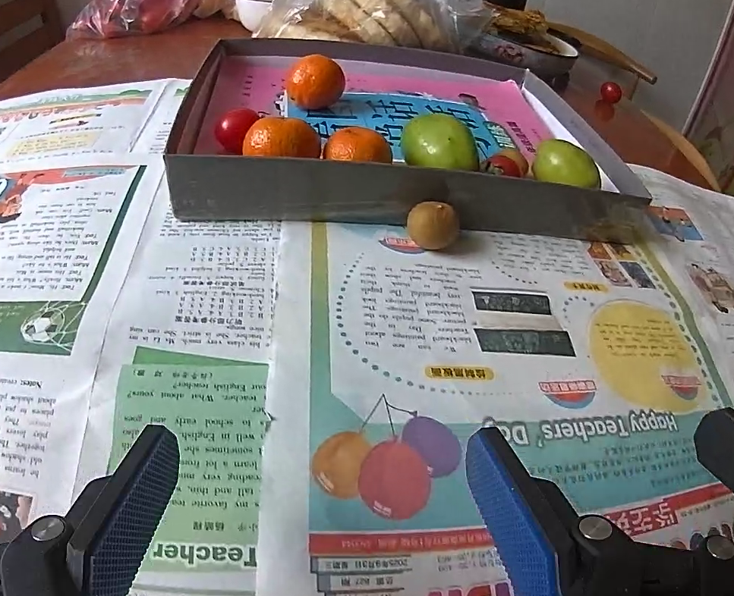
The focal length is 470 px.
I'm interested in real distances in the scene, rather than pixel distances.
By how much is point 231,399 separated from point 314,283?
0.07 m

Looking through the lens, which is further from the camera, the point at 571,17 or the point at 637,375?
the point at 571,17

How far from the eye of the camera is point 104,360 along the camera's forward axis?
0.553 feet

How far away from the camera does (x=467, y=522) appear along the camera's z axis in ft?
0.49

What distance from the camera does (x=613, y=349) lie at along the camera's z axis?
0.726ft

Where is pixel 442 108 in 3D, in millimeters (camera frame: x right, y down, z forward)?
(65, -160, 370)

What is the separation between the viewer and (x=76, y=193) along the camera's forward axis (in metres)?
0.24

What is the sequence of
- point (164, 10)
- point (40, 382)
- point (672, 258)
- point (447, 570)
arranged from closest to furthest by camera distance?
point (447, 570), point (40, 382), point (672, 258), point (164, 10)

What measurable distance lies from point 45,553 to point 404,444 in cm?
13.1

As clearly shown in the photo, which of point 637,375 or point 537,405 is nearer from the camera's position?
point 537,405

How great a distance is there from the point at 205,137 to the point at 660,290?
0.32 meters

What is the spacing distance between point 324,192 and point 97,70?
36.3 centimetres

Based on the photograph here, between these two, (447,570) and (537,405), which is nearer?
(447,570)

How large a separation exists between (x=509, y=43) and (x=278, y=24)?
0.899ft

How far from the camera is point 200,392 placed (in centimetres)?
16.8

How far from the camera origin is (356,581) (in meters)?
0.13

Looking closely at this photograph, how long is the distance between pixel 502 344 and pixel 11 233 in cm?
27.5

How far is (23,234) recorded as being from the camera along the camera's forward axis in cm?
21.2

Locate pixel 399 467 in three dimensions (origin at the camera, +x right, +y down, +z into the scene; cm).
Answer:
(1.2, 6.1, 16.0)

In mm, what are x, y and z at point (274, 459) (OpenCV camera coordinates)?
(-32, 56, 155)

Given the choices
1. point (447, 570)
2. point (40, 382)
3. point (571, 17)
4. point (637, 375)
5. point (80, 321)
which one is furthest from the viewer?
point (571, 17)

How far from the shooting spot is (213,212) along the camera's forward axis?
0.24 m

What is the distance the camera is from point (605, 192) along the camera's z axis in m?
0.26
